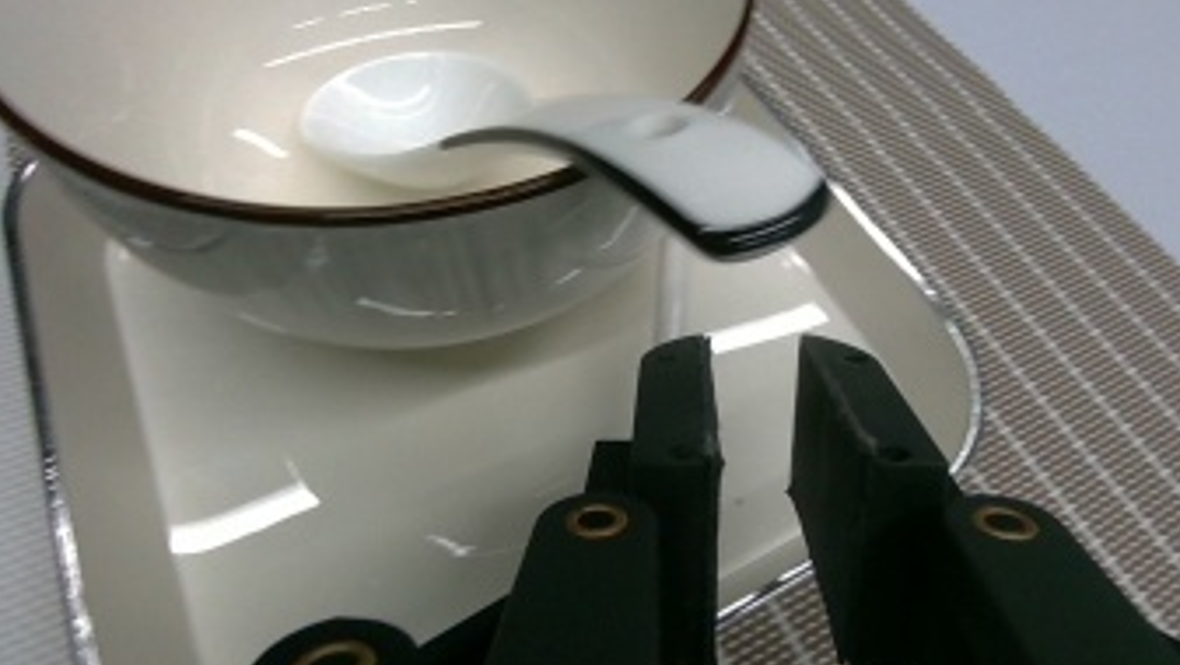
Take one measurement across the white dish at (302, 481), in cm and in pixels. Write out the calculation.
Real size ≈ 15.4 cm
Edges: (49, 477), (960, 340)
Apparent size = √((960 - 49)² + (477 - 340)²) = 921 px
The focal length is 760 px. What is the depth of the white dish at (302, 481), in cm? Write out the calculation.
Distance from the camera = focal length × real size / apparent size = 760 × 15.4 / 921 = 12.7 cm
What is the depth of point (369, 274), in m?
0.096
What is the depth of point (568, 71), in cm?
15.9
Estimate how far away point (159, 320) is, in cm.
14.9
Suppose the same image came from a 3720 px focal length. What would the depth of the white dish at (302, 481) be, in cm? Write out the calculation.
Distance from the camera = focal length × real size / apparent size = 3720 × 15.4 / 921 = 62.2 cm
